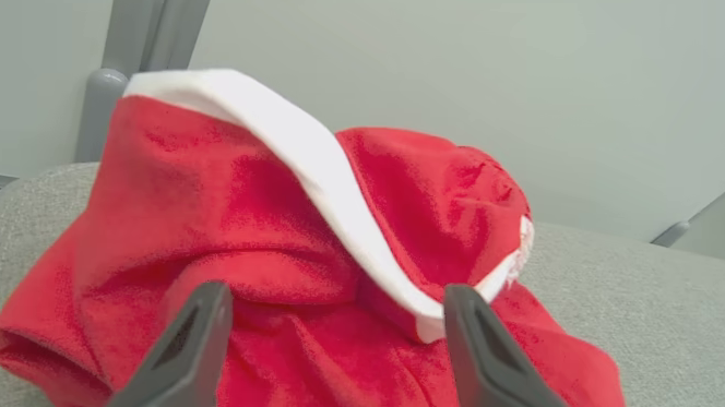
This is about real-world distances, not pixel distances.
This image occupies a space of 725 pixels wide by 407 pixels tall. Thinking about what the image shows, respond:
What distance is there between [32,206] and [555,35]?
1.917ft

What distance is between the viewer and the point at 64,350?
0.13 m

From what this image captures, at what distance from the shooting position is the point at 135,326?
0.13 m

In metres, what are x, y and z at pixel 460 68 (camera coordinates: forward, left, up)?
(0.645, -0.111, 0.155)

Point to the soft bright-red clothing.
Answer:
(328, 397)

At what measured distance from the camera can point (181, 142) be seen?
0.442 ft

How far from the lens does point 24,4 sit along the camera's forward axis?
44.8cm

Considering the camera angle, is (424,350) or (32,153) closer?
(424,350)

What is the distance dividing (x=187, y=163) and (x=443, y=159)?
8.2 cm

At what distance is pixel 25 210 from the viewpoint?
257 millimetres

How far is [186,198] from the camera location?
0.430 feet

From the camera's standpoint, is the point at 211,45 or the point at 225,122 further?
the point at 211,45

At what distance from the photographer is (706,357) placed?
0.41 m

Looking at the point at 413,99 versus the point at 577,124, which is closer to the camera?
the point at 413,99

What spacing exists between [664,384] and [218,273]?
0.34 m

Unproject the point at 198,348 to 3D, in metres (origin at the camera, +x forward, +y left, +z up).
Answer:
(0.088, 0.028, -0.025)

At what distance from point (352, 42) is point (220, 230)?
0.48 metres

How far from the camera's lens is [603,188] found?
35.82 inches
